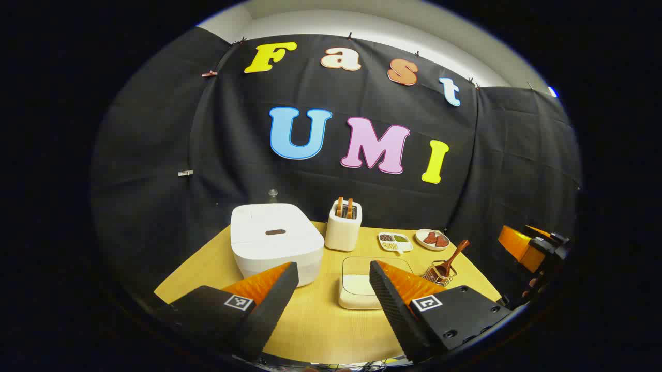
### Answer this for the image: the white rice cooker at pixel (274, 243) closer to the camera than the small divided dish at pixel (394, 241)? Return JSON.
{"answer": true}

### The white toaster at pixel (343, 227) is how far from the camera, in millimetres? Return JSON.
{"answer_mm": 590}

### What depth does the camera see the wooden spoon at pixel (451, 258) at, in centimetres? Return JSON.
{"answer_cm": 39.7}

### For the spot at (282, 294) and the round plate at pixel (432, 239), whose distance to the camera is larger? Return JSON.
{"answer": "round plate at pixel (432, 239)"}

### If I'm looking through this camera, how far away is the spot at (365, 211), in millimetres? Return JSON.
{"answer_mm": 925}

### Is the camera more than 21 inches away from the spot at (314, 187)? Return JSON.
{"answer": true}

